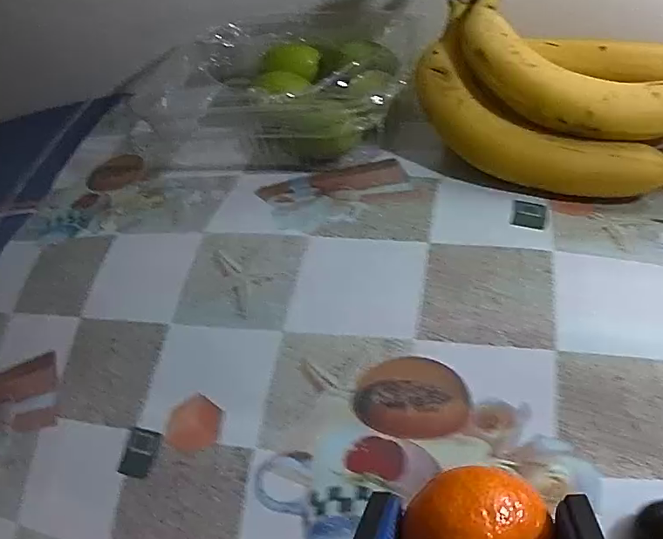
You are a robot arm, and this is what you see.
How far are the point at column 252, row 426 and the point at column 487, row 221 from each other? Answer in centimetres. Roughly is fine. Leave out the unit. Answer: 17
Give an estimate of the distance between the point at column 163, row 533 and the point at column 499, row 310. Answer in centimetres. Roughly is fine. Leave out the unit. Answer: 19
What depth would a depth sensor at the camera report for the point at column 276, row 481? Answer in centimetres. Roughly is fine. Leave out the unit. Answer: 22
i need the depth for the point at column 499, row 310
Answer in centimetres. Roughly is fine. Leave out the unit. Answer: 25
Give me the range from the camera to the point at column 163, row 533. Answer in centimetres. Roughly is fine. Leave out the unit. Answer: 21
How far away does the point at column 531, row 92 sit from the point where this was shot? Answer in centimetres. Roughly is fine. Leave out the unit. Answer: 28
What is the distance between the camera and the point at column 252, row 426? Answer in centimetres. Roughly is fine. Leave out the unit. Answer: 24
